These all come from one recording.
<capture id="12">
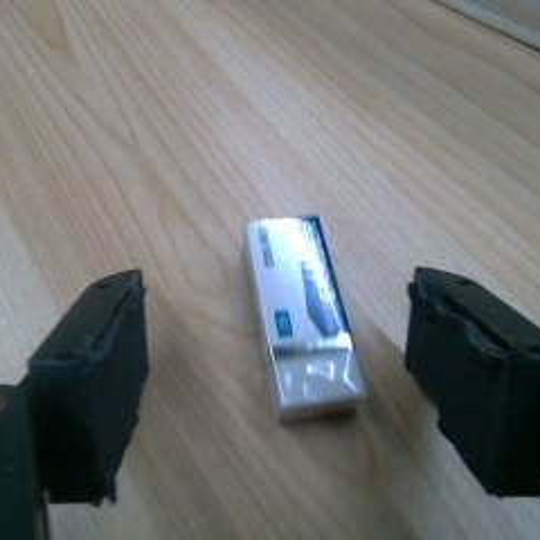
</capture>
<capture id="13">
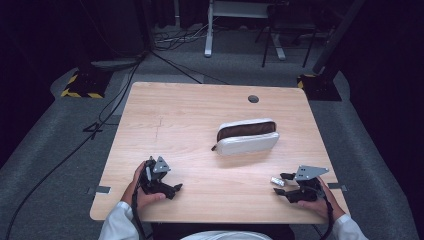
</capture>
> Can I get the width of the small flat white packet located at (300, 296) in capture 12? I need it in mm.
17 millimeters
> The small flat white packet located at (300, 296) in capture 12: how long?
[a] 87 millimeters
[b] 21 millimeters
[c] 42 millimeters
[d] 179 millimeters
[c] 42 millimeters
